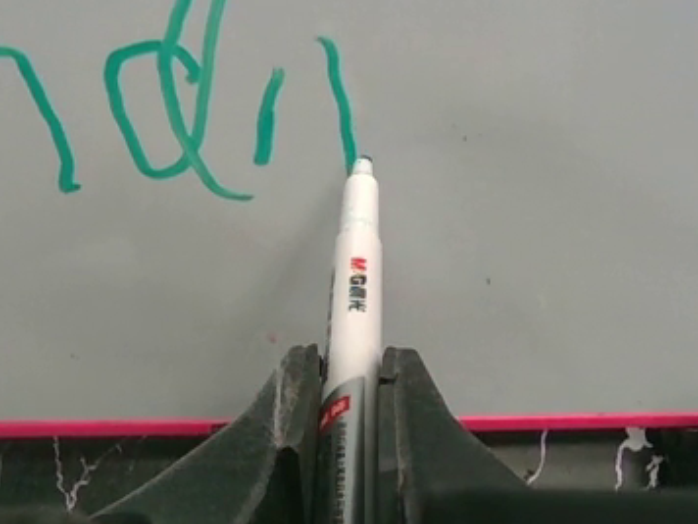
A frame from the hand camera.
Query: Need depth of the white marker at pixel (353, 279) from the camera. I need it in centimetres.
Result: 16.0
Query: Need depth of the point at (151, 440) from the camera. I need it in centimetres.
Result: 28.1
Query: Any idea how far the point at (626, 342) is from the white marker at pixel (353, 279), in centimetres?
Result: 12.3
